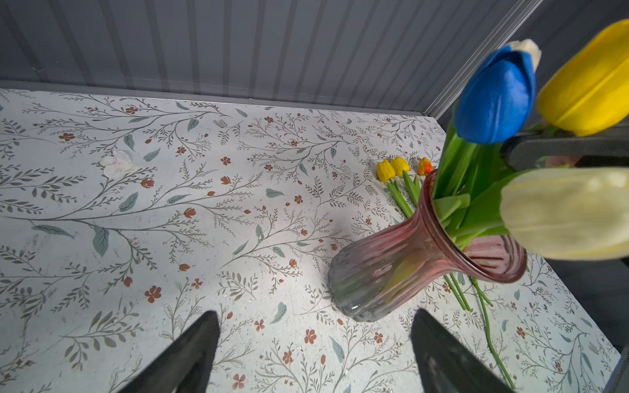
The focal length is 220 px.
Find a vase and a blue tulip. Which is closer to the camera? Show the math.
Vase: pixel (387, 265), depth ≈ 23.1 cm
Blue tulip: pixel (496, 97), depth ≈ 11.0 cm
Comparison: 11.0 < 23.1
Answer: blue tulip
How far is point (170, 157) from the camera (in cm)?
35.5
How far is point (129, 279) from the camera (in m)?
0.258
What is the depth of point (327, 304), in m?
0.321
